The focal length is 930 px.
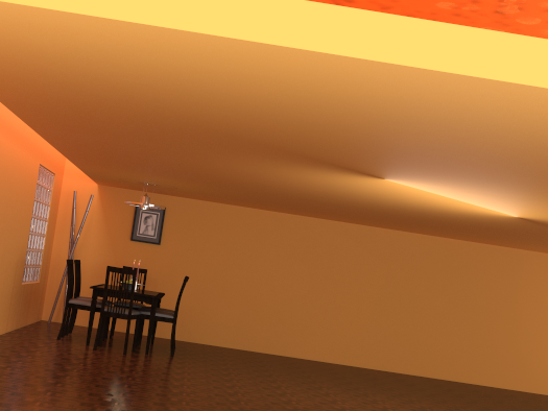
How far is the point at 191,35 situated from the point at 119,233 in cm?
799

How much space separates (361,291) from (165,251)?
243cm

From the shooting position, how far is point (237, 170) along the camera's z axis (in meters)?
7.33

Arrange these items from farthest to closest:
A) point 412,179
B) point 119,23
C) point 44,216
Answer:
point 44,216, point 412,179, point 119,23

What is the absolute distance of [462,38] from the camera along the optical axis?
330cm

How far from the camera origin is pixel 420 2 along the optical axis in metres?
10.6

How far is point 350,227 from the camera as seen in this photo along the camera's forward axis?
37.1 feet

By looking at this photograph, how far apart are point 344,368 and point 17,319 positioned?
3.79m

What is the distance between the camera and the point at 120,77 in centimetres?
422

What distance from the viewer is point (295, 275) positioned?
11.2 metres

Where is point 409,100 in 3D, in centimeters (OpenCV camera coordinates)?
(55, -42, 384)

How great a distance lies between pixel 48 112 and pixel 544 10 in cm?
651

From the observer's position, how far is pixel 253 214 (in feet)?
36.8

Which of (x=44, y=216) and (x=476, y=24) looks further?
(x=476, y=24)

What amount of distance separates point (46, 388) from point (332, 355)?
5856 millimetres

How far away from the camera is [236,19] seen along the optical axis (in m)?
3.24

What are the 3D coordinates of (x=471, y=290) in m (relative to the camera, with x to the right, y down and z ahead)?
(2.40, 1.04, 11.39)

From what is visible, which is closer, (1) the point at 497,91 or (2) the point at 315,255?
(1) the point at 497,91

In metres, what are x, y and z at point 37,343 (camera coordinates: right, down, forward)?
(-2.16, 1.26, 8.29)

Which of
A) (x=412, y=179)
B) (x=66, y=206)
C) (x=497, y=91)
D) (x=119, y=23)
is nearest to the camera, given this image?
(x=119, y=23)

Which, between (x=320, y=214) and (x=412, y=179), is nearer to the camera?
(x=412, y=179)

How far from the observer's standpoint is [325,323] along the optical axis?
11.2 metres

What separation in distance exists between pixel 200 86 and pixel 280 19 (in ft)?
3.18
